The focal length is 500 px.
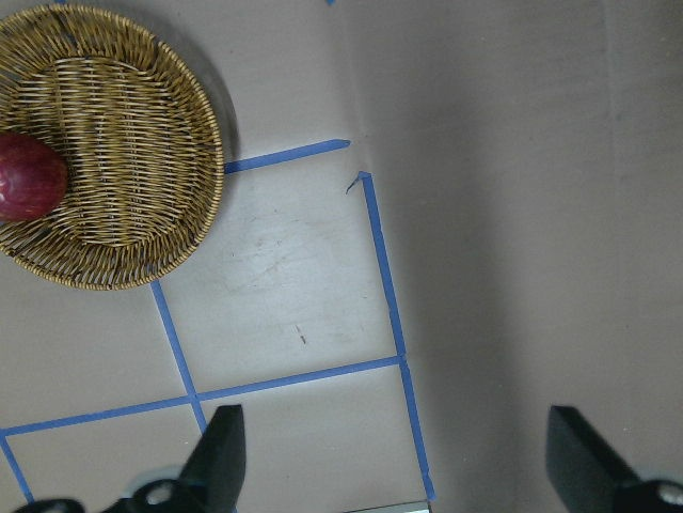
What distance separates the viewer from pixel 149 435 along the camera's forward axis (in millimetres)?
569

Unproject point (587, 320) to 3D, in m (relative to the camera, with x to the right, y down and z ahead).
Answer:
(0.250, 0.068, 0.525)

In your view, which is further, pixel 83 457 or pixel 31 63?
pixel 83 457

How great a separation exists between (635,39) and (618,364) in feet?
1.078

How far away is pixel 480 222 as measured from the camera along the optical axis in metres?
0.495

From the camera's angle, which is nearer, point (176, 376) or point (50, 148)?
point (50, 148)

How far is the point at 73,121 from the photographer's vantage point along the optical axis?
46.3 cm

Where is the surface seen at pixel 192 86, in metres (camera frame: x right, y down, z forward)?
(-0.135, -0.145, 0.426)

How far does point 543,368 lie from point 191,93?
0.450 meters

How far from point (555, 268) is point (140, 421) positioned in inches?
19.03

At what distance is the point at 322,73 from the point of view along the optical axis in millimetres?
455

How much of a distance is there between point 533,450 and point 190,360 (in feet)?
1.311

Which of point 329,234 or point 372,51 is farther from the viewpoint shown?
point 329,234

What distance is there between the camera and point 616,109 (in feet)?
1.517

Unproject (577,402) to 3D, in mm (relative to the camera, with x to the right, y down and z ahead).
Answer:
(252, 162, 552)

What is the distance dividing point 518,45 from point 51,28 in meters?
0.407

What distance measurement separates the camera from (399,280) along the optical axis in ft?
1.683

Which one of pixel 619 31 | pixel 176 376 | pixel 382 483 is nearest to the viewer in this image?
pixel 619 31

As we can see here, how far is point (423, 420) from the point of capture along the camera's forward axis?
0.561 metres

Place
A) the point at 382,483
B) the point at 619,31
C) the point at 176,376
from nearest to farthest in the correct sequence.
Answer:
1. the point at 619,31
2. the point at 176,376
3. the point at 382,483

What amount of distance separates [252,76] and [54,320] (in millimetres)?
330

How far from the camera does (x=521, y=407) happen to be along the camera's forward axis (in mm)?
555

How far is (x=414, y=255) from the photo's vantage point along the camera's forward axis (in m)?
0.505
